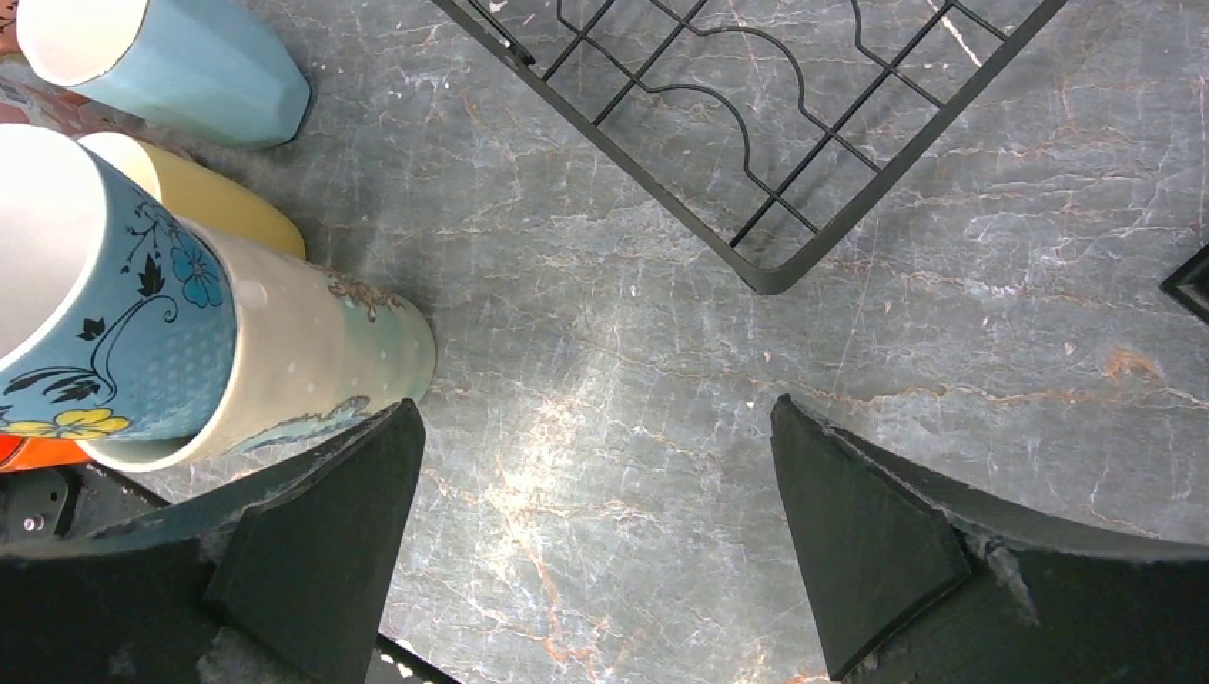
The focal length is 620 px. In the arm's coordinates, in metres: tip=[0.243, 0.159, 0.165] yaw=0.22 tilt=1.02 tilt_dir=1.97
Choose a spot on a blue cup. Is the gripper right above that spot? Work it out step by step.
Blue cup: at (114, 299)
Spot straight below the gripper: (690, 411)
Gap right in the picture ≈ -0.121 m
Gap up in the picture ≈ 0.029 m
Picture right, in the arm's axes = (cos(yaw), sin(yaw)) = (cos(0.22), sin(0.22)) = (0.976, 0.218)
Picture up, in the arm's axes = (-sin(yaw), cos(yaw)) = (-0.218, 0.976)
Move = gap right × picture right + gap up × picture up = -0.121 × (0.976, 0.218) + 0.029 × (-0.218, 0.976) = (-0.124, 0.002) m
Target = tip + move = (0.243, 0.159) + (-0.124, 0.002) = (0.119, 0.161) m
Distance to move = √((-0.124)² + 0.002²) = 0.124 m
Lined up (within 0.02 m)? 0.124 ≥ 0.02, so no
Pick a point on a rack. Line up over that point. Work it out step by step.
Rack: at (628, 86)
Spot straight below the gripper: (690, 411)
Gap right in the picture ≈ -0.024 m
Gap up in the picture ≈ 0.156 m
Picture right, in the arm's axes = (cos(yaw), sin(yaw)) = (cos(0.22), sin(0.22)) = (0.976, 0.218)
Picture up, in the arm's axes = (-sin(yaw), cos(yaw)) = (-0.218, 0.976)
Move = gap right × picture right + gap up × picture up = -0.024 × (0.976, 0.218) + 0.156 × (-0.218, 0.976) = (-0.057, 0.147) m
Target = tip + move = (0.243, 0.159) + (-0.057, 0.147) = (0.186, 0.306) m
Distance to move = √((-0.057)² + 0.147²) = 0.158 m
Already lined up (within 0.02 m)? 0.158 ≥ 0.02, so no
